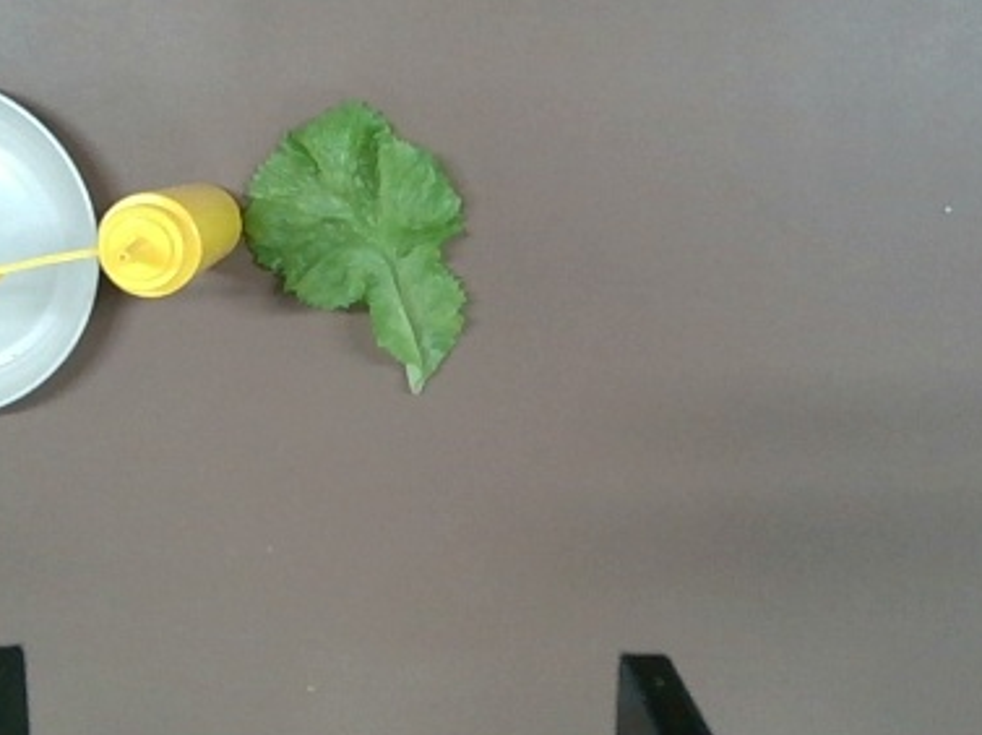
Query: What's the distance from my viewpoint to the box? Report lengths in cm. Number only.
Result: Not visible
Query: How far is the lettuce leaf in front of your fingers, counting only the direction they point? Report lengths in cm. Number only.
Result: 43.0
